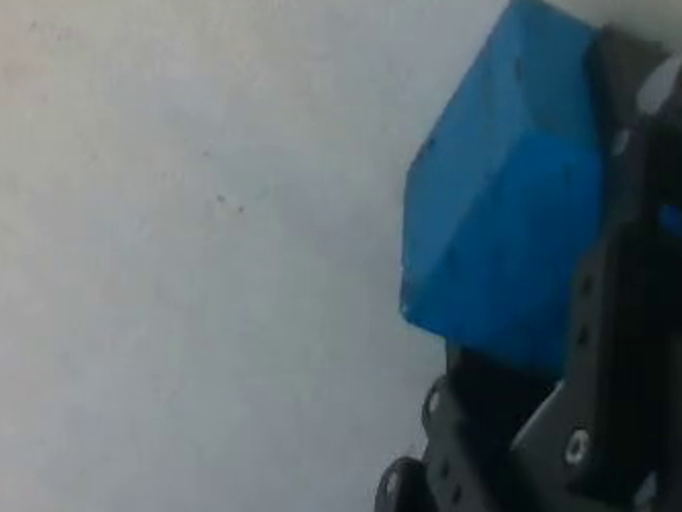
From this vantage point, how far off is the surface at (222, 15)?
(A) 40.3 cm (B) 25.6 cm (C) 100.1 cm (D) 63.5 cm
B
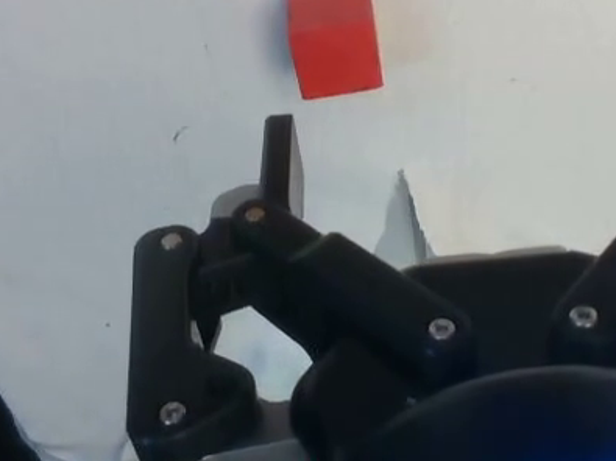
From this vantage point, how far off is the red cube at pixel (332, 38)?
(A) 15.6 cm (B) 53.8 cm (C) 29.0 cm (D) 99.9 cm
B
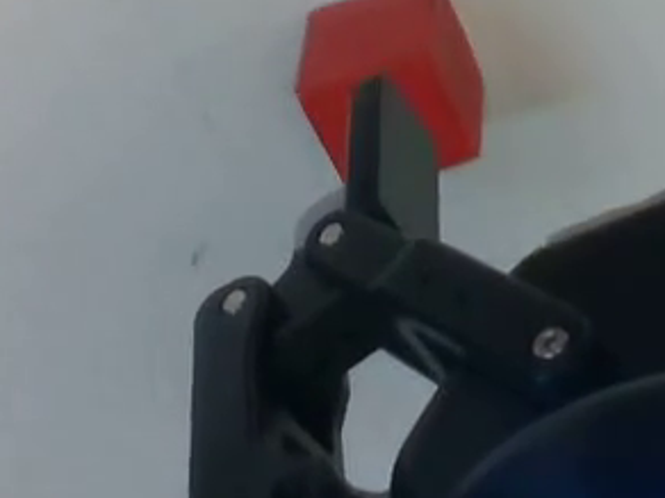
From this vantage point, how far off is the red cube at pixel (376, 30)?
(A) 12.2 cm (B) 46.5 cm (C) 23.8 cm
B
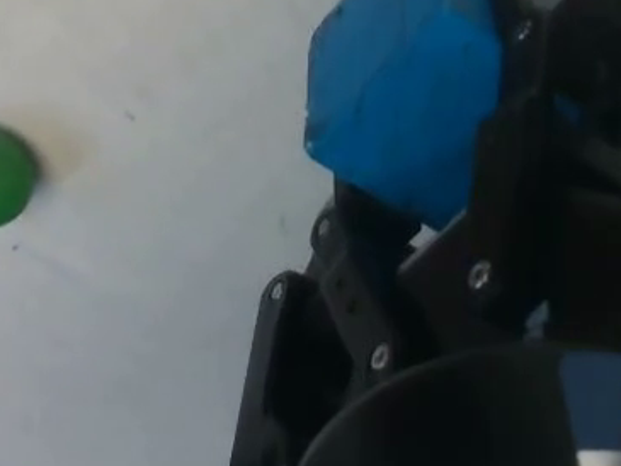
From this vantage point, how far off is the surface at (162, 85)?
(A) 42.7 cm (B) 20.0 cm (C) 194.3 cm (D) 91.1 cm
A
